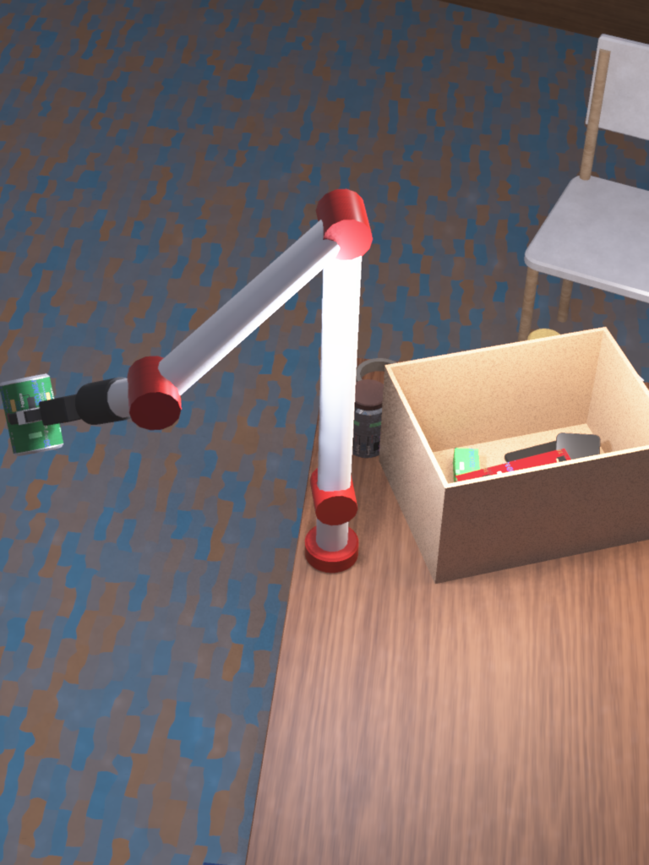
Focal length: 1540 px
Query: Please determine how far apart the jar at pixel (367,418) and the can at pixel (29,399) are. I need it in meters. No need to be exact.
Result: 0.7
Query: Estimate the distance from the camera to the jar at pixel (367,418). I need it in meters. No need to be exact.
Result: 2.6
Query: Estimate depth: the can at pixel (29,399). I need it in meters. No need to be exact.
Result: 2.2
Query: From the viewpoint of this shot, is the spot at pixel (475,427) under 4m away?
Result: Yes.
Query: Measure the spot at pixel (569,510) to the spot at pixel (115,428), straight line. I need it in meters. No need to be exact.
Result: 1.7
